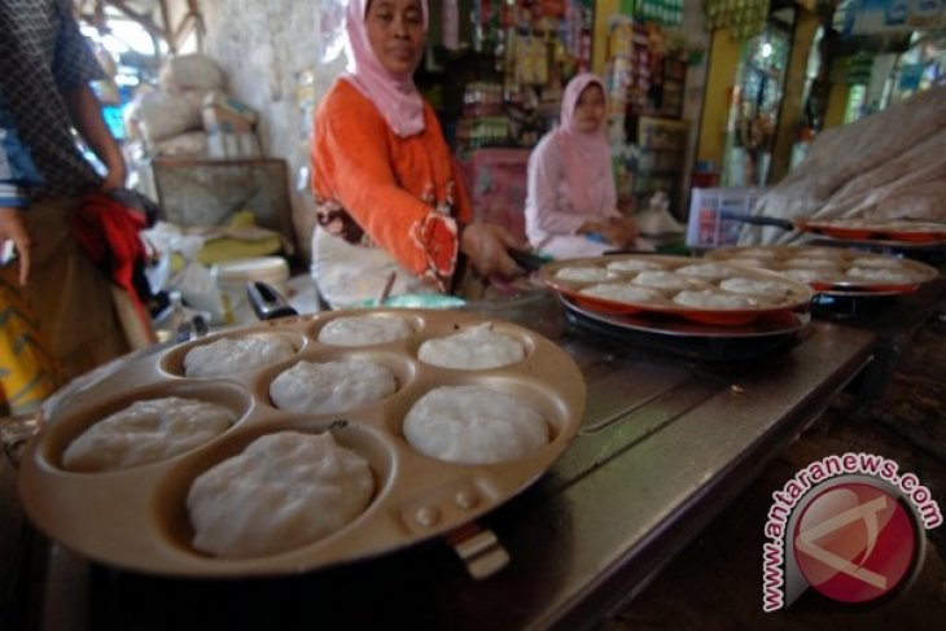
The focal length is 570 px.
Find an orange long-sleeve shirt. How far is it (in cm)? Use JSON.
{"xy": [386, 185], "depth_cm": 118.2}
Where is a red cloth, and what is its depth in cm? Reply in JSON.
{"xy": [113, 241], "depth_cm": 134.6}
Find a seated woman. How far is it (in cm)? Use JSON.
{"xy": [576, 180], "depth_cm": 239.9}
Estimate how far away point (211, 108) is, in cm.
325.5
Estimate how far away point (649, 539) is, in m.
0.53
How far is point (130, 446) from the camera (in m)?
0.56
